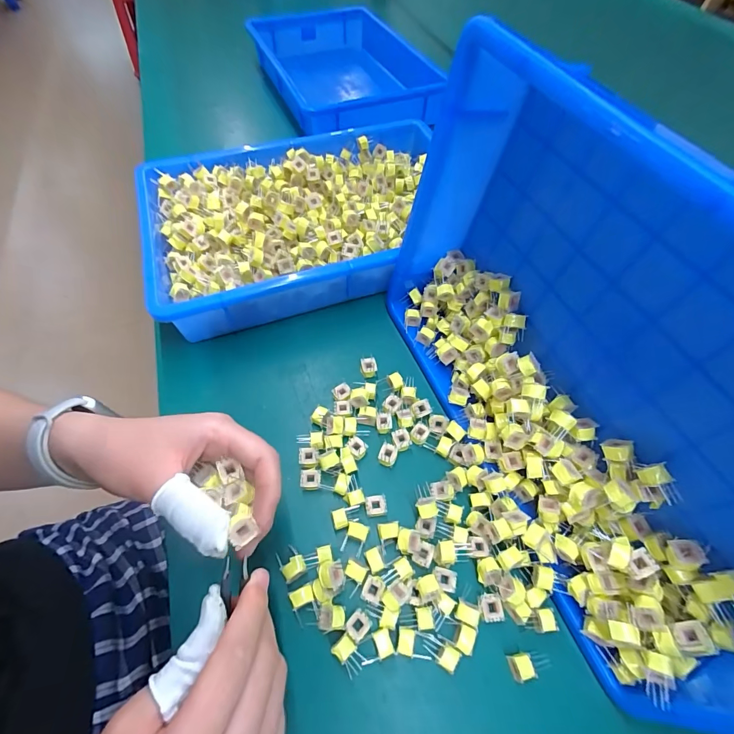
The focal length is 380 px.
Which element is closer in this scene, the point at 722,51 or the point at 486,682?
the point at 486,682

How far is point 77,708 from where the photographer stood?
290 millimetres

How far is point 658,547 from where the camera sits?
23.9 centimetres

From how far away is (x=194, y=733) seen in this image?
0.152 meters

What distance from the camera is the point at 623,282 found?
9.16 inches

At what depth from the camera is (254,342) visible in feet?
1.298

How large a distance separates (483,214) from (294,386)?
0.231 m

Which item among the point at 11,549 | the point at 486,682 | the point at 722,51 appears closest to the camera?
the point at 486,682

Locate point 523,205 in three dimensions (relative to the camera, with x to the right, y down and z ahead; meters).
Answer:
(0.122, -0.126, 0.294)

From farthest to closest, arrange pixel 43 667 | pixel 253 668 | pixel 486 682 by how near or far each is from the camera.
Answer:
pixel 43 667 → pixel 486 682 → pixel 253 668

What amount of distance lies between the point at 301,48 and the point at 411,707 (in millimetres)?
977

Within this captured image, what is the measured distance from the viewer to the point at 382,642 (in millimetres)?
253

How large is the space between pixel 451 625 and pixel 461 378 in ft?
0.618

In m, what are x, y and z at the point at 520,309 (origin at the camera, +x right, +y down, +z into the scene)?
(0.126, -0.048, 0.311)

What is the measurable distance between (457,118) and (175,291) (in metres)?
0.289

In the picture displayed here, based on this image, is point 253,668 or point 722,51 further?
point 722,51

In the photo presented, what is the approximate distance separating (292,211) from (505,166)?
225 mm

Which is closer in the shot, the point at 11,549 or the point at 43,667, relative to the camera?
the point at 43,667

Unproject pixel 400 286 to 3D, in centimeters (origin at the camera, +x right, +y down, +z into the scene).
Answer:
(3.4, -8.4, 39.0)

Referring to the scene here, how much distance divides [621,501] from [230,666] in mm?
236

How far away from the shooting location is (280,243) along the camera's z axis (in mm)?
389

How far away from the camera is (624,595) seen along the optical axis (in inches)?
9.54

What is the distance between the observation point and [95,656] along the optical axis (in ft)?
1.004
